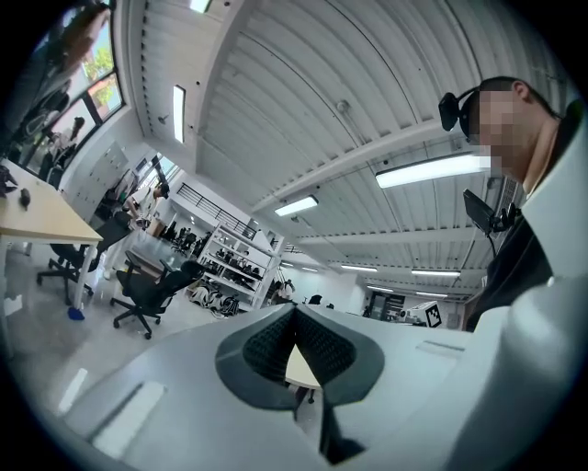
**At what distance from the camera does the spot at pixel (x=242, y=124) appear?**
1.659 m

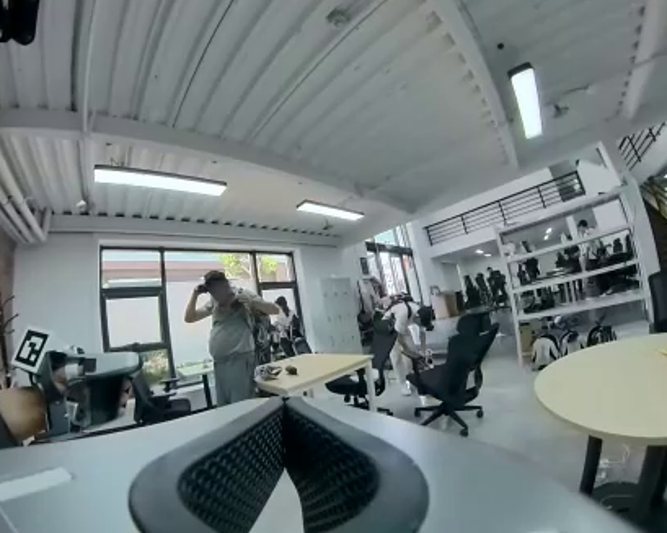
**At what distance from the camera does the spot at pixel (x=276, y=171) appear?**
2.397 m

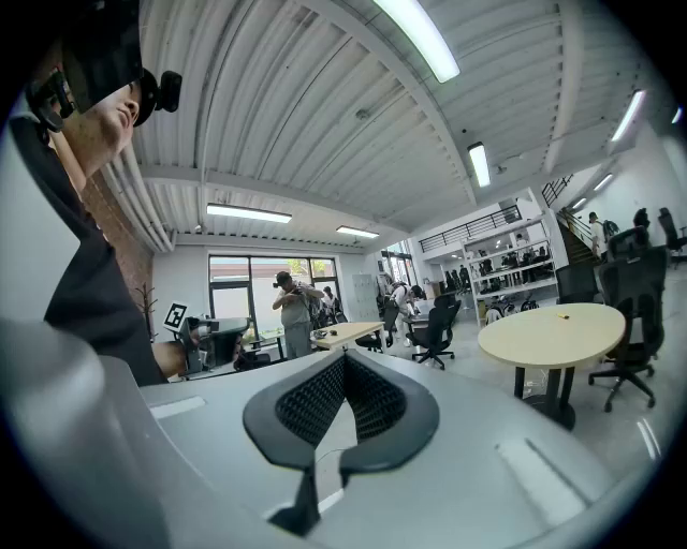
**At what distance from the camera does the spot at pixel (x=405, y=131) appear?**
1.451 m

